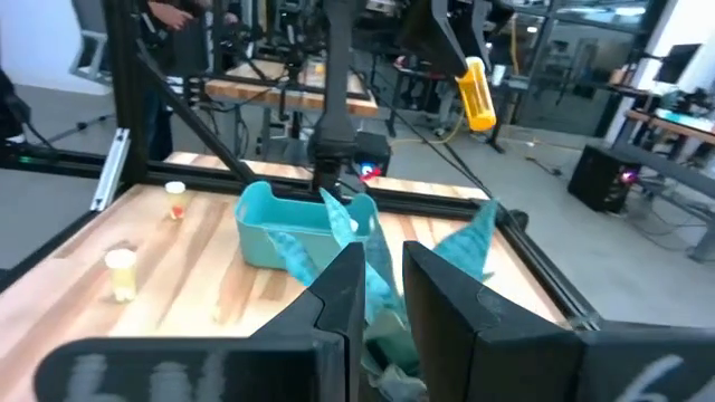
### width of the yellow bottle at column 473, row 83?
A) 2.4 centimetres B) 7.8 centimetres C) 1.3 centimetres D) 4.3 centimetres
A) 2.4 centimetres

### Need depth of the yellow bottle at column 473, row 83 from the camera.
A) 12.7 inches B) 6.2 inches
A) 12.7 inches

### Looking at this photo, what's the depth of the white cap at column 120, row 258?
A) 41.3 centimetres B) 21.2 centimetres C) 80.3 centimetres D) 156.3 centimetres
A) 41.3 centimetres

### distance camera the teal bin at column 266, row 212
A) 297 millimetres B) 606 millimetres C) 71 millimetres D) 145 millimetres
B) 606 millimetres

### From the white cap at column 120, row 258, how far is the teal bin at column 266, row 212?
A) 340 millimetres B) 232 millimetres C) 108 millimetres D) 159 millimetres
B) 232 millimetres

